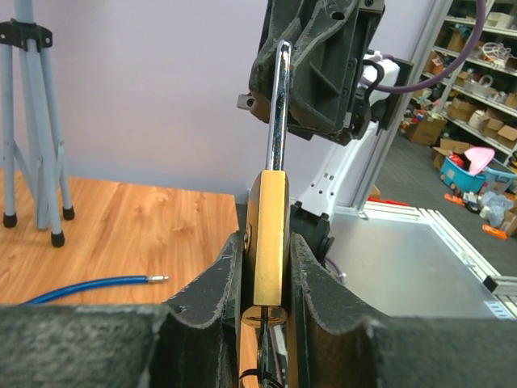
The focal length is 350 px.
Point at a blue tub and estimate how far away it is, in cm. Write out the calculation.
Location: (458, 179)
Endpoints: (442, 169), (480, 188)
Span in pixels = √((480 − 442)² + (188 − 169)²) = 42 px
Physical span ≈ 43.9 cm
Depth = focal length × physical span ÷ span in pixels = 350 × 43.9 ÷ 42 = 365.8 cm
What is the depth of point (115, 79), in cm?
69.2
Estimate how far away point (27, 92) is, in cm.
46.6
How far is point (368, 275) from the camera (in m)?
0.708
